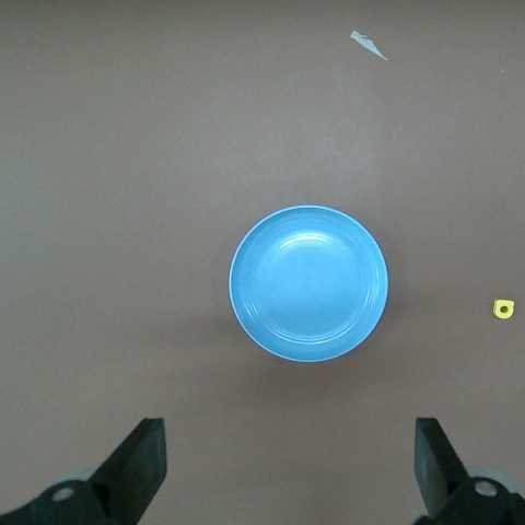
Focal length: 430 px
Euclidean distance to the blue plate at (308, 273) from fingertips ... 385mm
